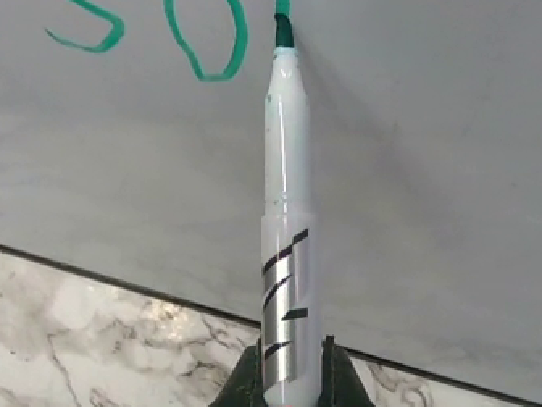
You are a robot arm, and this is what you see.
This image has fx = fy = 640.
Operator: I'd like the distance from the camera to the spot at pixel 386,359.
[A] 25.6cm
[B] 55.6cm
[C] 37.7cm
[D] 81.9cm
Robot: A
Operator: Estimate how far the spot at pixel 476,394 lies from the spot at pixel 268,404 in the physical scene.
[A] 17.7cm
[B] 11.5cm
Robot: A
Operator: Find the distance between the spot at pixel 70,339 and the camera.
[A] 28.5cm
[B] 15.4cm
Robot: A
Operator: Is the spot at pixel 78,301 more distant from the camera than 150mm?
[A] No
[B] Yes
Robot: B
